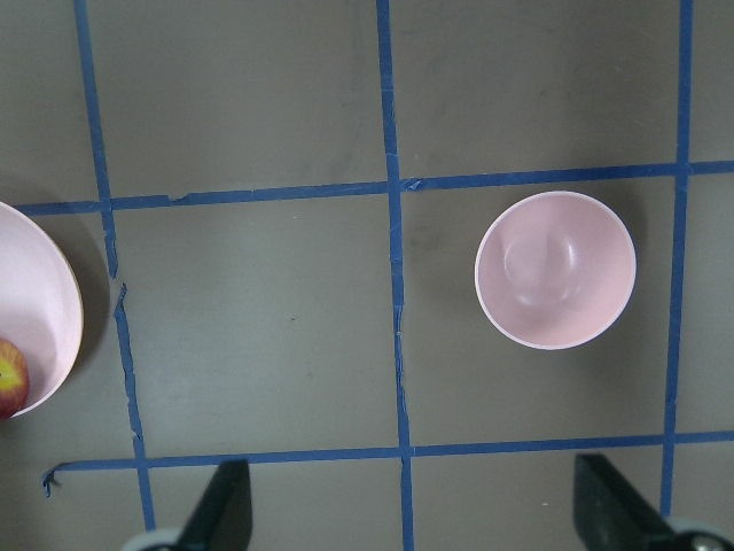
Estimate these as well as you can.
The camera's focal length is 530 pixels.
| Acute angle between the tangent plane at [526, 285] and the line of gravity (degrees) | 85 |
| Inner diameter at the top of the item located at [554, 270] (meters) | 0.112 |
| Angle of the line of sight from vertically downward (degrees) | 11 |
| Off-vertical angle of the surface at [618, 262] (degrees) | 27 |
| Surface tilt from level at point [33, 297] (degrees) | 4 |
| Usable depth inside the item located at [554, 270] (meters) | 0.050 |
